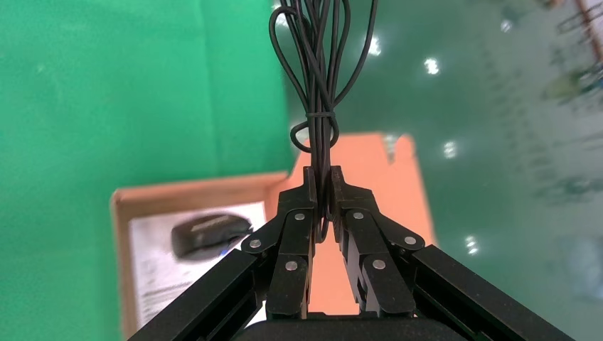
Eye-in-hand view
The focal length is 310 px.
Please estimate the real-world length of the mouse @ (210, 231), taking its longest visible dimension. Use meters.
0.085 m
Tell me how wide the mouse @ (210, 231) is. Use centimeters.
3.6 cm
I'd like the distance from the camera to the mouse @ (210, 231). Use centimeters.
32.9 cm
